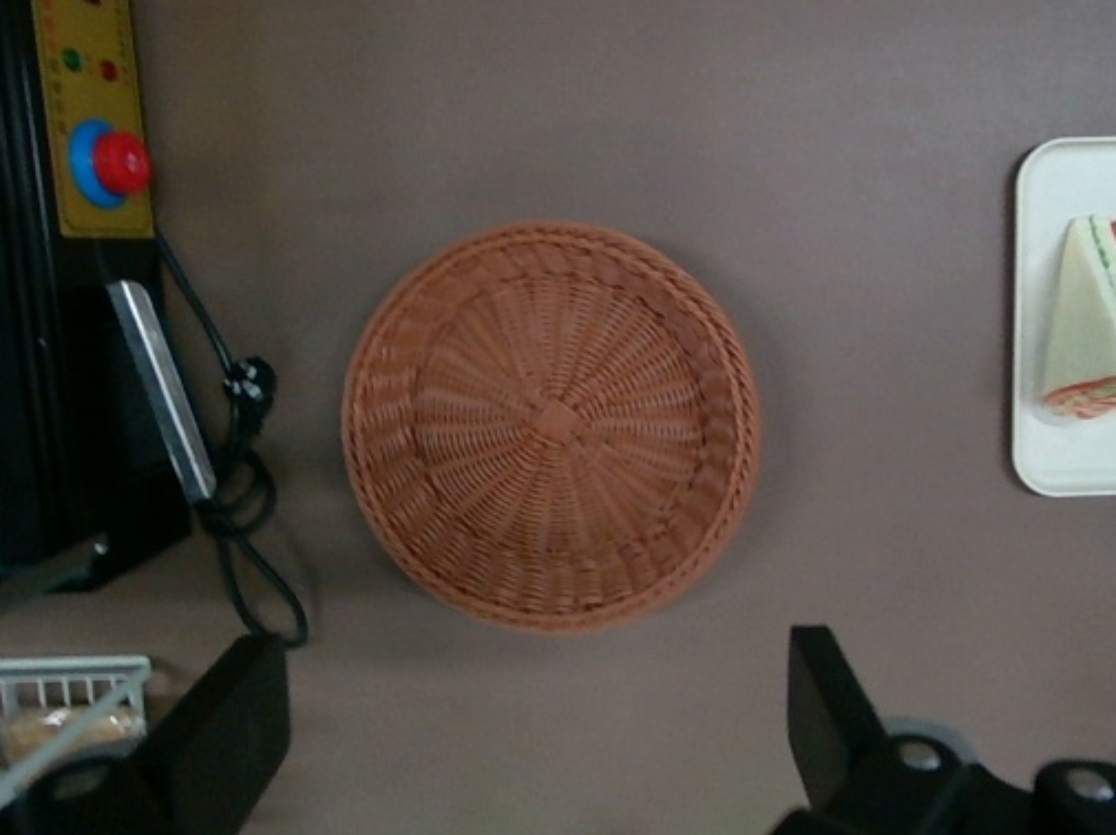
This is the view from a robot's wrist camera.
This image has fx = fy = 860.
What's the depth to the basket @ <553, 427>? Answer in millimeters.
646 mm

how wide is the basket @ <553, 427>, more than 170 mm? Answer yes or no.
Yes

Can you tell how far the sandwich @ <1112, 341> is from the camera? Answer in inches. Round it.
23 in

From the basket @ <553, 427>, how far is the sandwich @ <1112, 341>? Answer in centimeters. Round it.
40 cm

